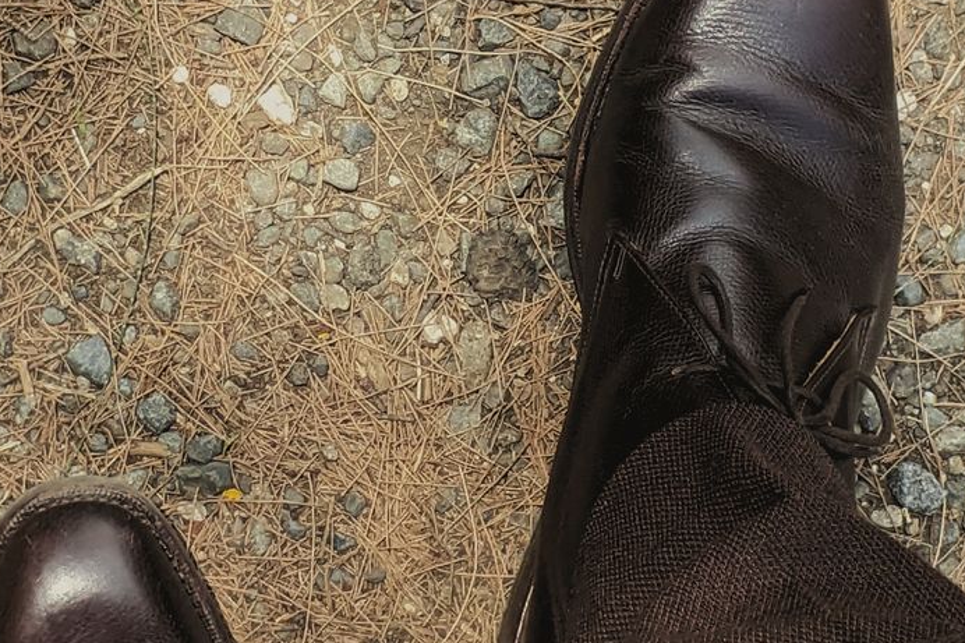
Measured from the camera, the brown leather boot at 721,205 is 53.3 centimeters away.
